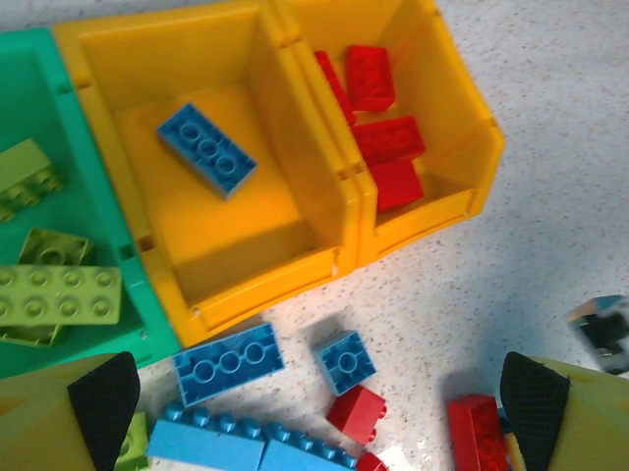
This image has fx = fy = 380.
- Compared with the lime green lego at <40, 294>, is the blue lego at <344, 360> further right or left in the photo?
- Right.
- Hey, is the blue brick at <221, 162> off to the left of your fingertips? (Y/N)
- Y.
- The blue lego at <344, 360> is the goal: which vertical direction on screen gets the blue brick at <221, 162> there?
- Down.
